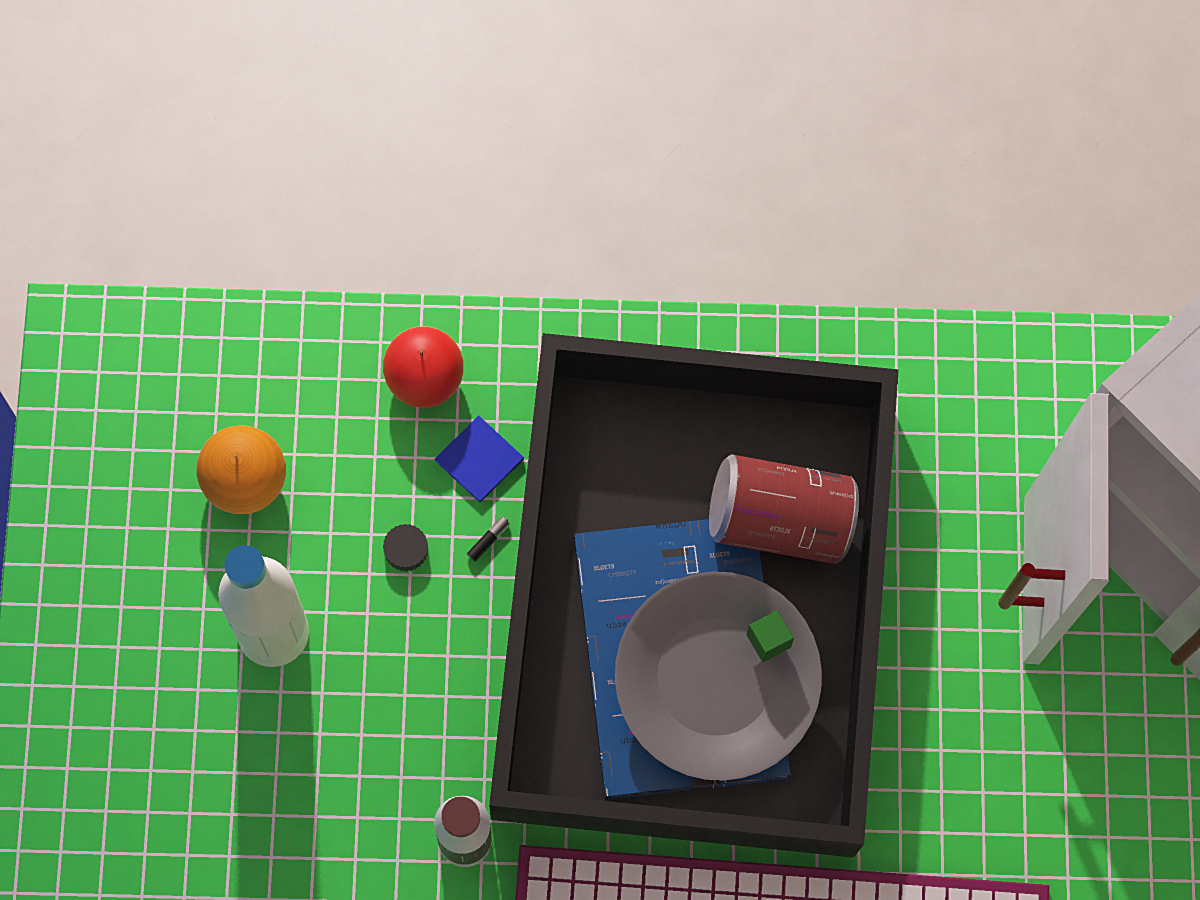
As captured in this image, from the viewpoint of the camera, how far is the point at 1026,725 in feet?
7.425

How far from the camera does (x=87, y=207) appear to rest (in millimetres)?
3142

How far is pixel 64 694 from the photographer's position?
2.254 metres

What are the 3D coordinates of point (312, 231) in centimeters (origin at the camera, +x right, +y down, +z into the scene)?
(-33.3, -25.3, 313.9)

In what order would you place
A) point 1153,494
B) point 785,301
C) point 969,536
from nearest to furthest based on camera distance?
1. point 1153,494
2. point 969,536
3. point 785,301

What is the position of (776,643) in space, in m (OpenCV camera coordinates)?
(0.143, 0.157, 2.199)

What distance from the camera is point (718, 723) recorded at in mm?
2227

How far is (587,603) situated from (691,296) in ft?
3.036

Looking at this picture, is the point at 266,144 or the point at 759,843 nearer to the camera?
the point at 759,843

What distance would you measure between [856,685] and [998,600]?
0.444 ft

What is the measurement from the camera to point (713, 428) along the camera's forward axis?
91.67 inches

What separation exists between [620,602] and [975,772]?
32.7 cm

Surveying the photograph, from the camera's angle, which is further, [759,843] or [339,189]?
[339,189]

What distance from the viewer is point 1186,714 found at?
226.9 cm

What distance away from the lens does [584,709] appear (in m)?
2.256

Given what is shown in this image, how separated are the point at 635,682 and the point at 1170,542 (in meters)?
0.444

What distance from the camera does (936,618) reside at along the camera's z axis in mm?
2288
